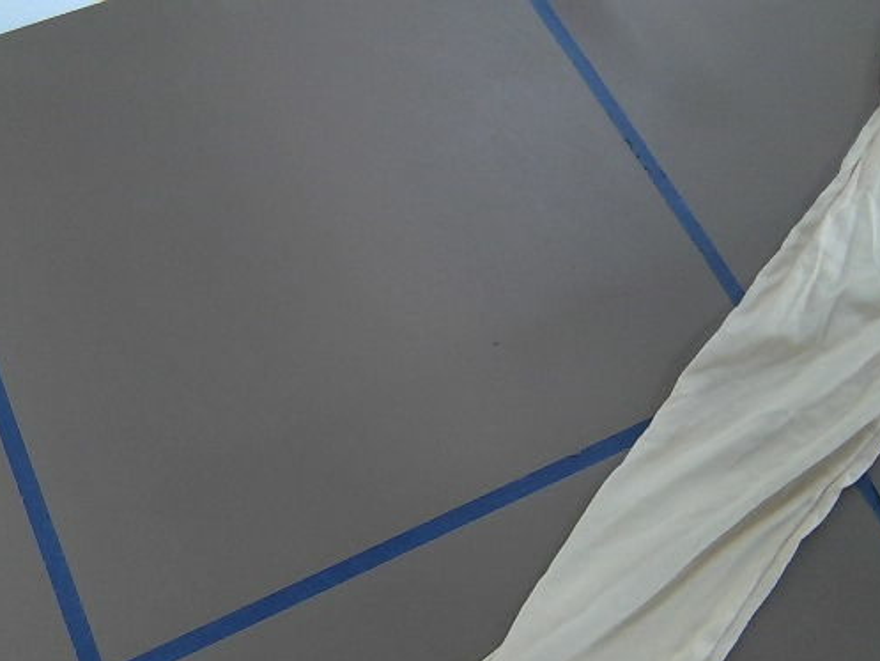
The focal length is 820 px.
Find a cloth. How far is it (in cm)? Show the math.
Position in the image: (838, 344)
Opposite edges: (690, 364), (858, 476)
Span in pixels = √((858 − 690)² + (476 − 364)²) = 202 px
True span ≈ 10.5 cm
Depth = focal length × true span / span in pixels = 820 × 10.5 / 202 = 42.6 cm
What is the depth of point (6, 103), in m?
0.499
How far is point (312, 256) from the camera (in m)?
0.474
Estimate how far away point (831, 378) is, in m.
0.452
